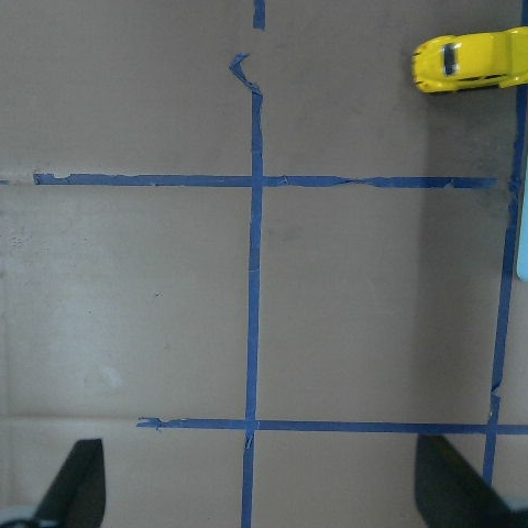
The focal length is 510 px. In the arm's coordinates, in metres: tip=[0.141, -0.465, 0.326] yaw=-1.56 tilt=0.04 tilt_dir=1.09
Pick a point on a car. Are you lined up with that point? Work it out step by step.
Car: pixel (450, 63)
Spot straight below the gripper: (244, 298)
Offset right in the image: about 0.175 m
Offset up in the image: about 0.202 m
Image right, in the arm's axes = (cos(yaw), sin(yaw)) = (cos(-1.56), sin(-1.56)) = (0.011, -1.000)
Image up, in the arm's axes = (-sin(yaw), cos(yaw)) = (1.000, 0.011)
Move = offset right * image right + offset up * image up = 0.175 * (0.011, -1.000) + 0.202 * (1.000, 0.011) = (0.204, -0.173) m
New position = tip + move = (0.141, -0.465) + (0.204, -0.173) = (0.345, -0.638) m
Length of the move = sqrt(0.204^2 + (-0.173)^2) = 0.267 m
Lined up (within 0.02 m)? 0.267 >= 0.02, so no
